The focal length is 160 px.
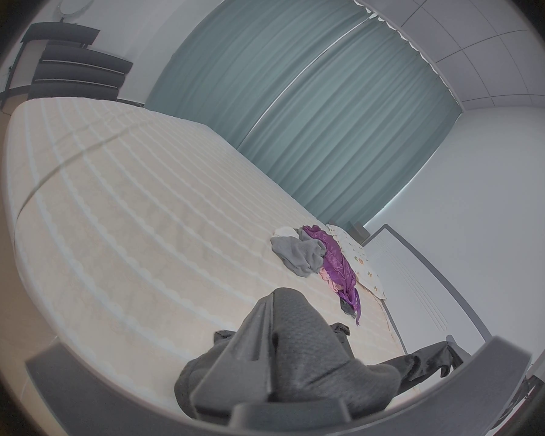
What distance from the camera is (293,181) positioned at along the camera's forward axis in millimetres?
1680

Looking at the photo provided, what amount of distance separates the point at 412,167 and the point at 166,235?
2246mm

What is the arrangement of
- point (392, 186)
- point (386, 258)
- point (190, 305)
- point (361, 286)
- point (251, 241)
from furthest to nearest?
1. point (392, 186)
2. point (386, 258)
3. point (361, 286)
4. point (251, 241)
5. point (190, 305)

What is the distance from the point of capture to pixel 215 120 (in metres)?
1.54

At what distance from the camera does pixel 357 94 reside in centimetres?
123.5

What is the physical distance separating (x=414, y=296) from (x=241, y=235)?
43.92 inches

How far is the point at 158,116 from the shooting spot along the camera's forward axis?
0.70 metres

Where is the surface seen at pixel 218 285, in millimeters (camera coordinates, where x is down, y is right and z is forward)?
(137, -110, 299)

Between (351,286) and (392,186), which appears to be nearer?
(351,286)

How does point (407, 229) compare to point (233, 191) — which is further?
point (407, 229)

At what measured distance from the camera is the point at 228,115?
4.945 ft

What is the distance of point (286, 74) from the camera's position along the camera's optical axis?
1266 millimetres

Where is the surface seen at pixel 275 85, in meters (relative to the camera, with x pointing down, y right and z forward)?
(-1.361, 0.014, 1.328)

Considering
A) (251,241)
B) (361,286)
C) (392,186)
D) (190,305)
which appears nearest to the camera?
(190,305)

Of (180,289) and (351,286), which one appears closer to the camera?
(180,289)

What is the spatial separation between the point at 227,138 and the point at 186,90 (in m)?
0.88

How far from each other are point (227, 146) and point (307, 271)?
116.2cm

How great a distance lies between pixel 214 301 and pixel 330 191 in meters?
1.65

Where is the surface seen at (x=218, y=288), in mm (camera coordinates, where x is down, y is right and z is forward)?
(141, -110, 294)

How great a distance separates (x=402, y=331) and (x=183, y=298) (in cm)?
113.3

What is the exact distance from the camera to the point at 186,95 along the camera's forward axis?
1.47m

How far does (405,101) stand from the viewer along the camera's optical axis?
44.86 inches

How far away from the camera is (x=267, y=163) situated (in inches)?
64.93
